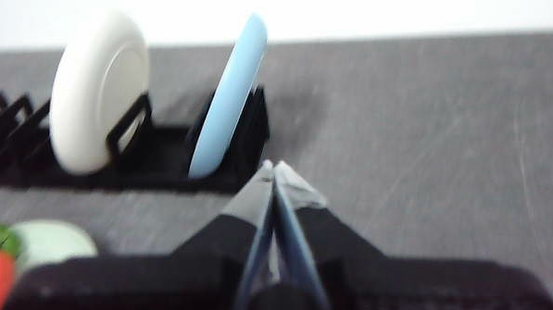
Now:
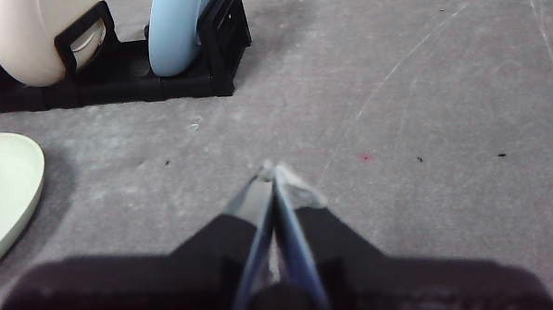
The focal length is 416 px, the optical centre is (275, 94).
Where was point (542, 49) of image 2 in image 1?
[520, 182]
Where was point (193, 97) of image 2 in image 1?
[219, 191]
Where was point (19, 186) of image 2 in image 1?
hidden
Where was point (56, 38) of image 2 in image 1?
[108, 135]
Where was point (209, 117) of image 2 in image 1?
hidden
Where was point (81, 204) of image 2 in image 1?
hidden
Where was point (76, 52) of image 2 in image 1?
[121, 140]
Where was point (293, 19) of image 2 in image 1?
[307, 113]
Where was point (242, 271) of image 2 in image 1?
on the gripper
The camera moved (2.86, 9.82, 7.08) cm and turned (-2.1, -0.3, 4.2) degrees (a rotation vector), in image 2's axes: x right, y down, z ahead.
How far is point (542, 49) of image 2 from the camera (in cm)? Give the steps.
Same point in image 1: (520, 182)
Lens distortion: small
Without the rotation = (520, 182) rotated by (2.1, 0.3, -4.2) degrees = (527, 148)
Disparity in y = 148 − 49 = 99 px
Pixels from centre = 148 − 94 = 54 px
Depth = (focal length × move down − pixels from centre × move ahead) ÷ disparity = (416 × 9.82 − 54 × 7.08) ÷ 99 = (4085.12 − 382.32) ÷ 99 = 3702.8 ÷ 99 = 37.4 cm
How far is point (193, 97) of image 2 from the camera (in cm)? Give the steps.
Same point in image 1: (219, 191)
Lens distortion: small
Without the rotation = (219, 191) rotated by (2.1, 0.3, -4.2) degrees = (228, 179)
Disparity in y = 179 − 97 = 82 px
Pixels from centre = 179 − 94 = 85 px
Depth = (focal length × move down − pixels from centre × move ahead) ÷ disparity = (416 × 9.82 − 85 × 7.08) ÷ 82 = (4085.12 − 601.8) ÷ 82 = 3483.32 ÷ 82 = 42.5 cm
